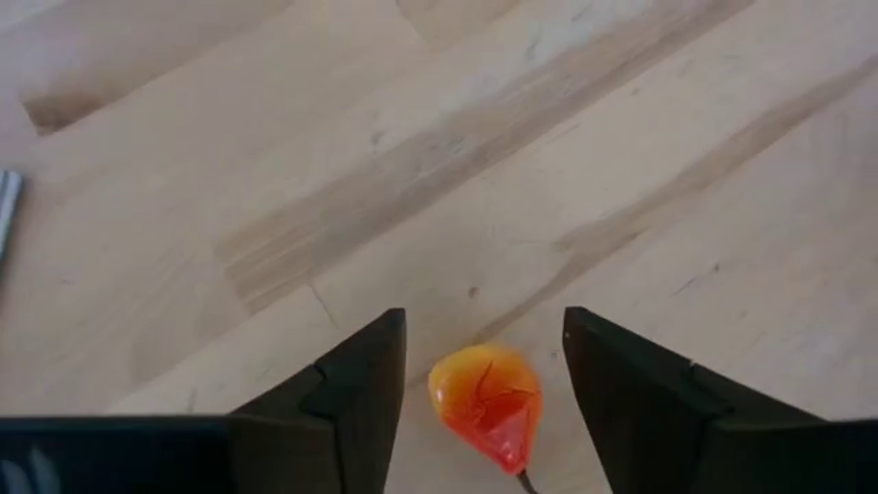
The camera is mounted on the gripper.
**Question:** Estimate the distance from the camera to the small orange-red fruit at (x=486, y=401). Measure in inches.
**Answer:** 4.5 inches

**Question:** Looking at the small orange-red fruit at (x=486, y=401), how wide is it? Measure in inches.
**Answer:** 1.2 inches

